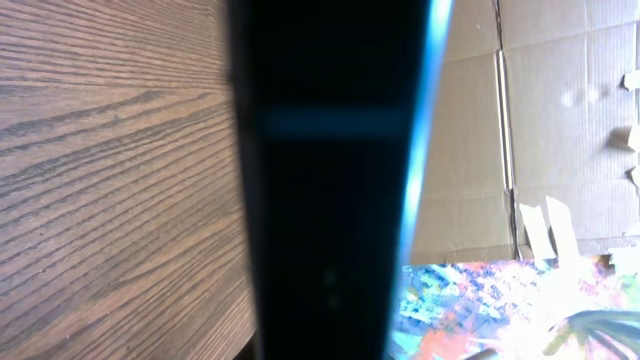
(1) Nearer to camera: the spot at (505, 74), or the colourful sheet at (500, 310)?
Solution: The spot at (505, 74) is closest.
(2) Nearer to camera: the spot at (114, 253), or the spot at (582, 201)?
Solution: The spot at (114, 253) is closest.
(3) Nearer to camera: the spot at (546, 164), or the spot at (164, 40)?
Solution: The spot at (164, 40) is closest.
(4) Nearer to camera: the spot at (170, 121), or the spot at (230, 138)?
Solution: The spot at (170, 121) is closest.
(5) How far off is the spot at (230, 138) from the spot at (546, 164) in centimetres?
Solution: 88.1 cm
